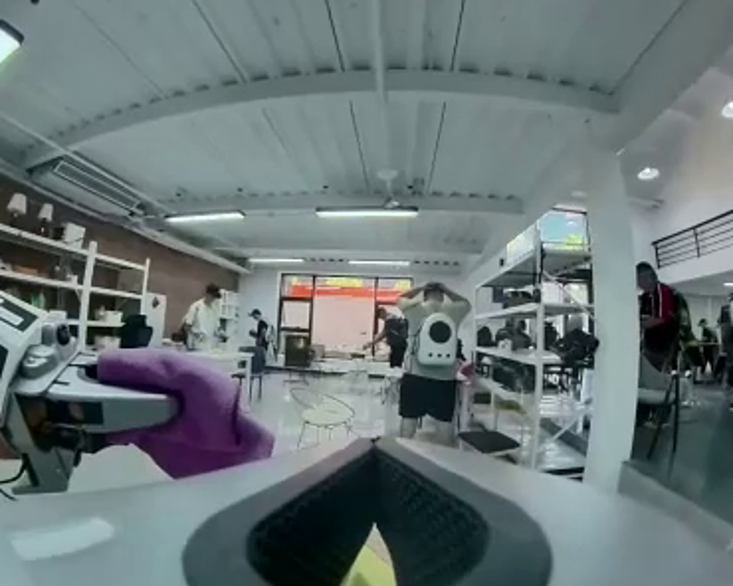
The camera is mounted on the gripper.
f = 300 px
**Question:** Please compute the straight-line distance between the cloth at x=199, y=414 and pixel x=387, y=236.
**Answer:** 4.8 m

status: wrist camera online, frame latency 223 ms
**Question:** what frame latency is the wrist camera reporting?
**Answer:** the wrist camera is reporting a frame latency of 223 ms.

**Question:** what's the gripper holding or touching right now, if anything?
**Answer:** nothing clearly visible in its grip

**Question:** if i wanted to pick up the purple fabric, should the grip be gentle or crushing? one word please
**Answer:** gentle

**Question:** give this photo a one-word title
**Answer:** workshop

